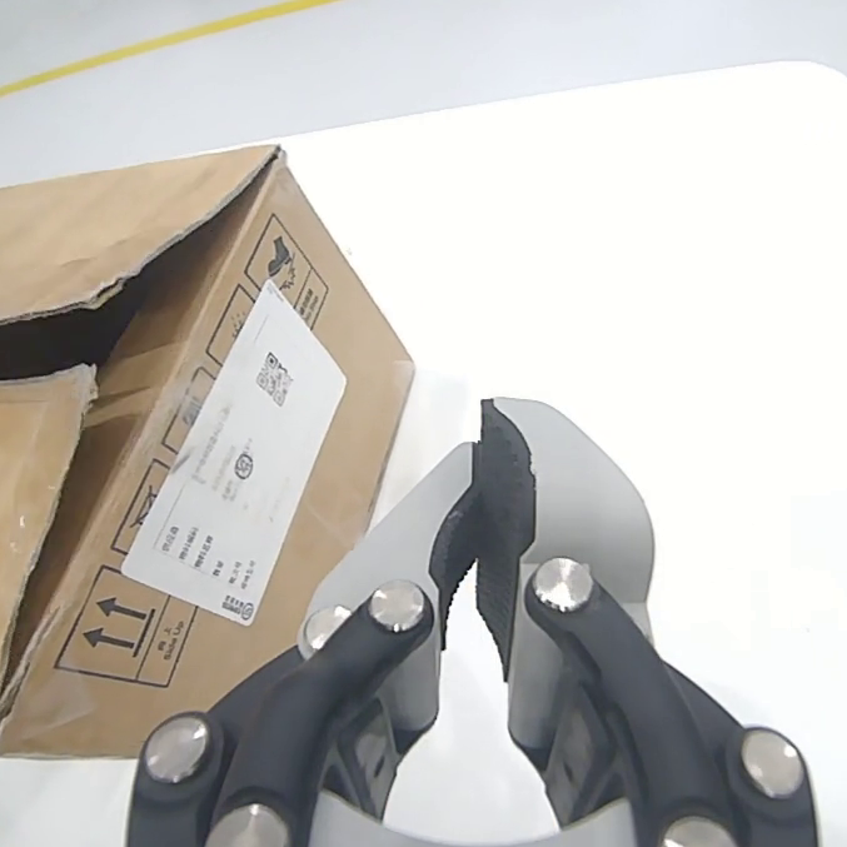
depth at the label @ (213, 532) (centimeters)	23.0
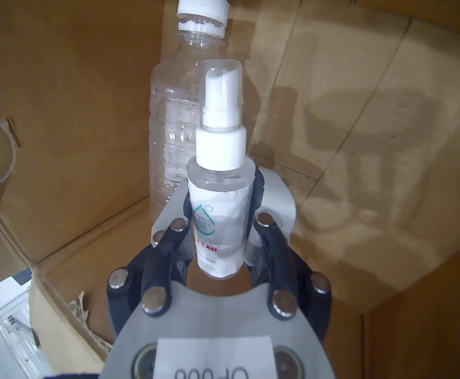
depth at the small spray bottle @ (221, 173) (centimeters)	9.2
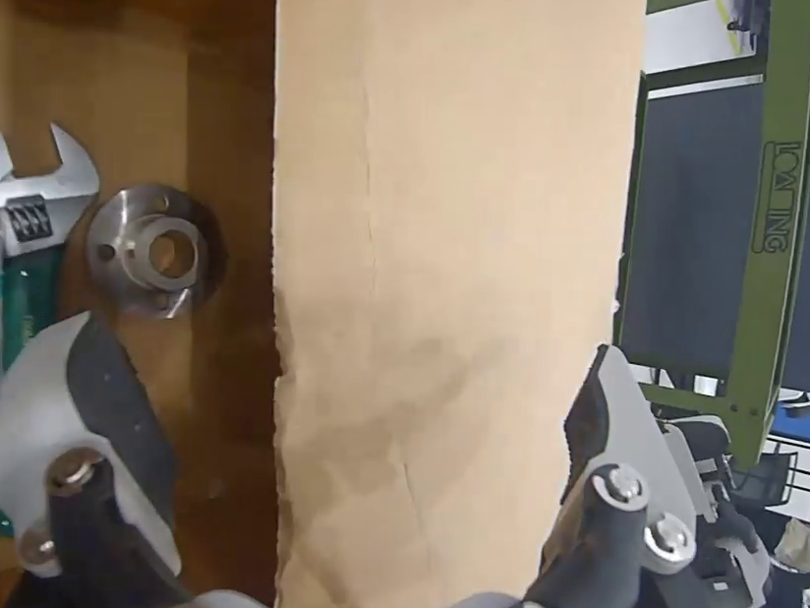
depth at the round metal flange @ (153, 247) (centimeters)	19.9
